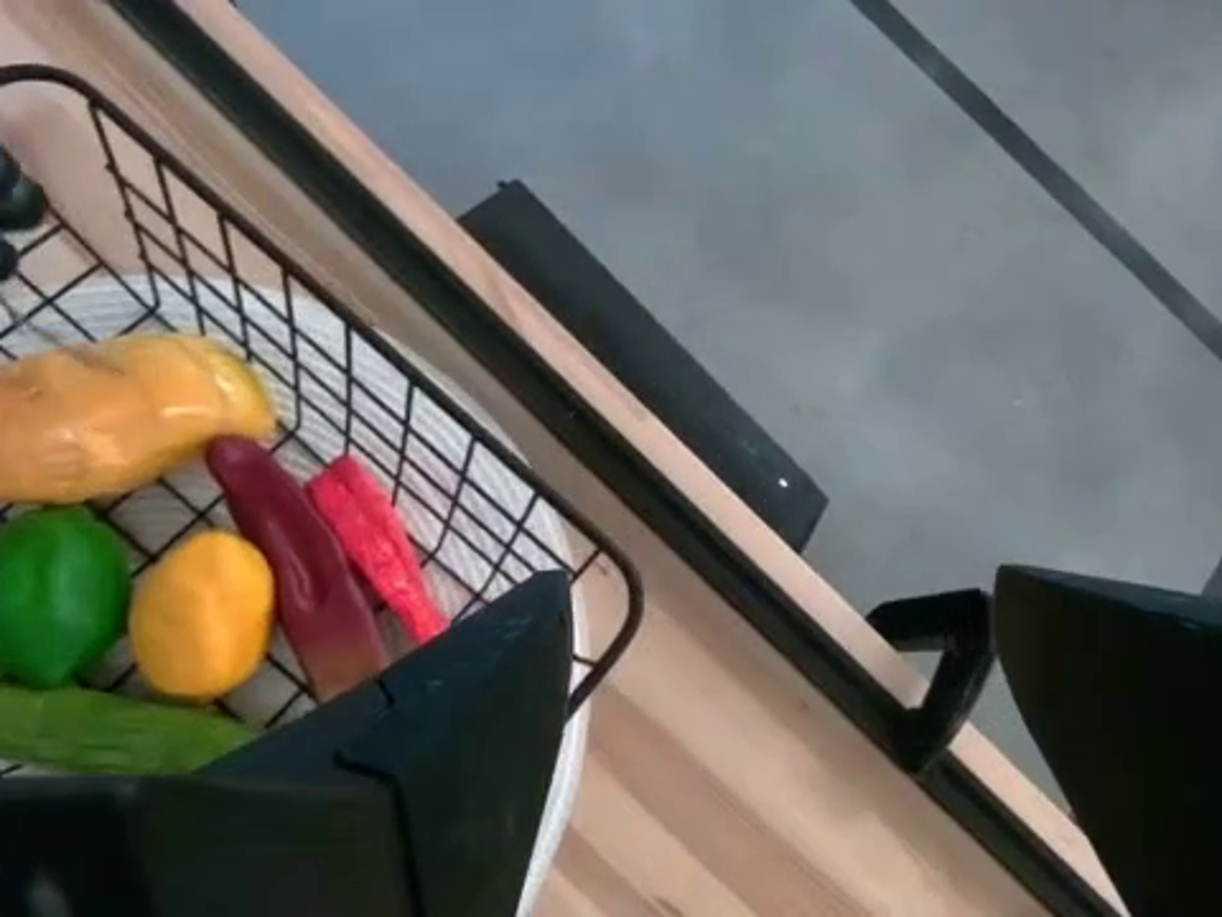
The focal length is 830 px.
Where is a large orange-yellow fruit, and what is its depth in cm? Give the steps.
Location: (199, 612)
Opposite edges: (201, 533), (201, 699)
Span in pixels = 699 − 533 = 166 px
Actual span ≈ 6.3 cm
Distance from the camera = focal length × actual span ÷ span in pixels = 830 × 6.3 ÷ 166 = 31.5 cm
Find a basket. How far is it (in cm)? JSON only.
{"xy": [459, 472], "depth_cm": 36.1}
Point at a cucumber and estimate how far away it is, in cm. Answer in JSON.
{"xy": [75, 729], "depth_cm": 30.0}
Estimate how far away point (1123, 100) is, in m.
1.856
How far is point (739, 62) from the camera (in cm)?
158.5
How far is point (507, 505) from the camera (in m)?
0.398
